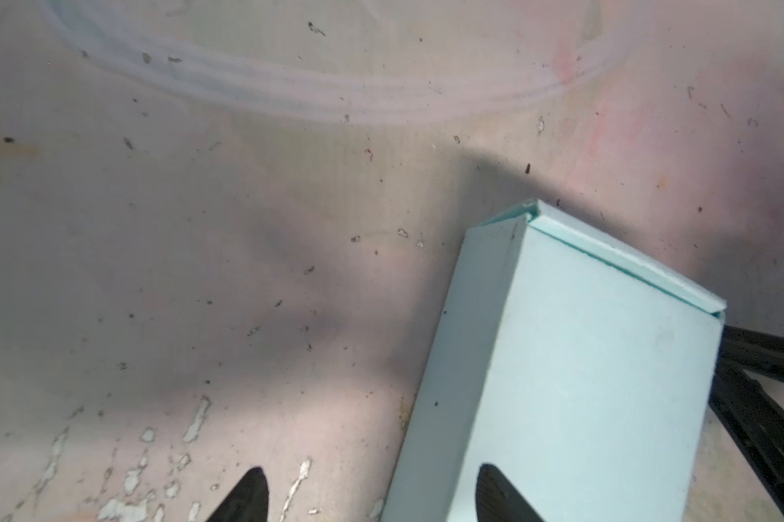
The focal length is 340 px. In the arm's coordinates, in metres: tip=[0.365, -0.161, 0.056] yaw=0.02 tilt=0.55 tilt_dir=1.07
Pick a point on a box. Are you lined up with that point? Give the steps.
Box: at (565, 386)
Going straight down, the gripper lands at: (331, 417)
Offset right in the picture: about 0.077 m
Offset up in the picture: about 0.016 m
Picture right, in the arm's axes = (cos(yaw), sin(yaw)) = (cos(0.02), sin(0.02)) = (1.000, 0.020)
Picture up, in the arm's axes = (-sin(yaw), cos(yaw)) = (-0.020, 1.000)
Move = offset right * picture right + offset up * picture up = 0.077 * (1.000, 0.020) + 0.016 * (-0.020, 1.000) = (0.077, 0.018) m
Target = tip + move = (0.365, -0.161) + (0.077, 0.018) = (0.442, -0.143) m
Length of the move = sqrt(0.077^2 + 0.018^2) = 0.079 m
Lined up (within 0.02 m)? 0.079 >= 0.02, so no
